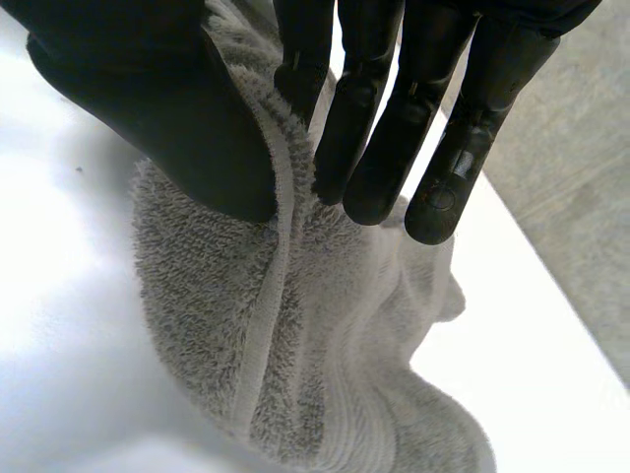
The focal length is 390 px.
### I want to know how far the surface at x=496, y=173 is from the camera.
It's roughly 714 mm from the lens.

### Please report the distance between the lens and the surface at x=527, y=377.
Estimated at 391 mm.

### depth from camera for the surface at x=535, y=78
Its depth is about 667 mm.

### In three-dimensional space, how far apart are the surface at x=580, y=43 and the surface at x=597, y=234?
About 308 mm apart.

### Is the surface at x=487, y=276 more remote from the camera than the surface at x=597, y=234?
no

